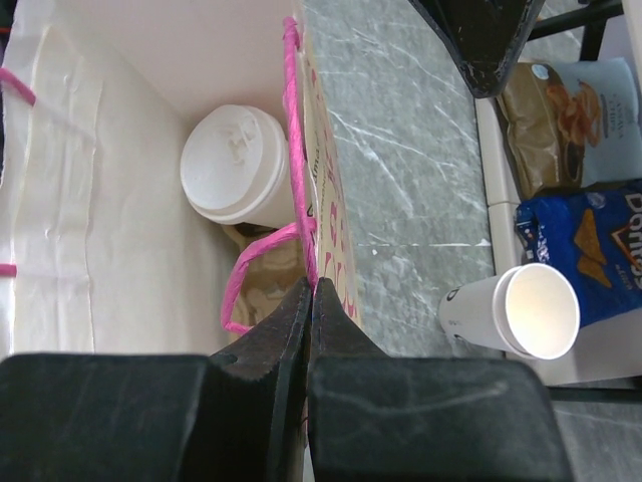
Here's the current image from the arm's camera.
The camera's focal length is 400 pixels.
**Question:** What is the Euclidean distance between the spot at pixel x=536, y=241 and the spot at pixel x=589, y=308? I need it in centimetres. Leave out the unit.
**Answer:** 10.1

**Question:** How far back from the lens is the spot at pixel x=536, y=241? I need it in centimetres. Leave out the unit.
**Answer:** 46.9

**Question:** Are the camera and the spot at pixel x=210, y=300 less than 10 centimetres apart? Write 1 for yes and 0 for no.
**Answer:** 0

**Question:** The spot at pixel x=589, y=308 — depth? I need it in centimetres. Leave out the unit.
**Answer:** 46.5

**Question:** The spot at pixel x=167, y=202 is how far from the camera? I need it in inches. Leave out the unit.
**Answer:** 10.3

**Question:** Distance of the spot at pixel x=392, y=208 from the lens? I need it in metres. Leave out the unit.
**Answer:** 0.481

